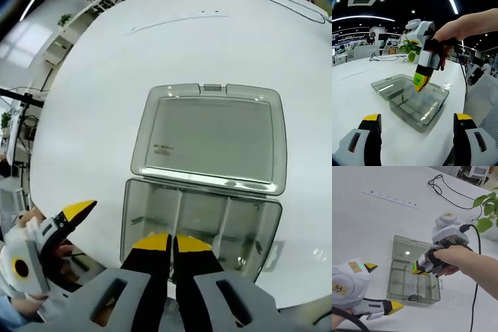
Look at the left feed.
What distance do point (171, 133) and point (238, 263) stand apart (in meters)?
0.184

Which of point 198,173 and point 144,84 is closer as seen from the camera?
point 198,173

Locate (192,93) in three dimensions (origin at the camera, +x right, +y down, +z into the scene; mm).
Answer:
(31, -87, 159)

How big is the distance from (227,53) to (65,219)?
338 mm

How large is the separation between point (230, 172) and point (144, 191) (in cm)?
11.8

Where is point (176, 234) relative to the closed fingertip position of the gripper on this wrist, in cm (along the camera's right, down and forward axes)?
(0.4, 2.4, 5.2)

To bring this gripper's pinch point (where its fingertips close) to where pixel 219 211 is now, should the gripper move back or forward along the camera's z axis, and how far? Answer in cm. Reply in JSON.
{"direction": "forward", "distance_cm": 3.5}

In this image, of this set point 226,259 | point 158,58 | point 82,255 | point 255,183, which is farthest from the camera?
point 82,255

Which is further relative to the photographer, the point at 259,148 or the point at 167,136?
the point at 167,136

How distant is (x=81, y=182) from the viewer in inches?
10.21

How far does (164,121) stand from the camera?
0.169 meters

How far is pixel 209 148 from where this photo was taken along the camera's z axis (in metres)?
0.147

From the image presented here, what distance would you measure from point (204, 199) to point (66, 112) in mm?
415

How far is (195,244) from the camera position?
0.301ft

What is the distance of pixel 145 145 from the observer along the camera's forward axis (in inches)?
6.68

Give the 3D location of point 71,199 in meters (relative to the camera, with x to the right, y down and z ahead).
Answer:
(-0.211, 0.073, 0.272)

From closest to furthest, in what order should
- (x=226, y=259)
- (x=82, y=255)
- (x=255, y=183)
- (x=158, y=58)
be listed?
(x=255, y=183)
(x=226, y=259)
(x=158, y=58)
(x=82, y=255)

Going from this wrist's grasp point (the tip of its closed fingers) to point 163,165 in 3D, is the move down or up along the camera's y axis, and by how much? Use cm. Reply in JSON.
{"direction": "up", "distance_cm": 6.5}

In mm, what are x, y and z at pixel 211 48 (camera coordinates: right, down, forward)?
(75, -200, 181)

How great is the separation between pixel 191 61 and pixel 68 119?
32.4 centimetres

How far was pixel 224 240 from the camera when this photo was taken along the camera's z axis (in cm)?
15.2

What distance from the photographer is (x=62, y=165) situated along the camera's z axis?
0.299 metres

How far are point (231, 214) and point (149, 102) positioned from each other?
172mm

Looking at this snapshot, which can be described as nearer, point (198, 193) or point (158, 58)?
point (198, 193)

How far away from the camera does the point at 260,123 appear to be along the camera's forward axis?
5.06 inches

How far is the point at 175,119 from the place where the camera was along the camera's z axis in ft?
0.541

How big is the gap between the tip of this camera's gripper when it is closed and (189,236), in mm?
56
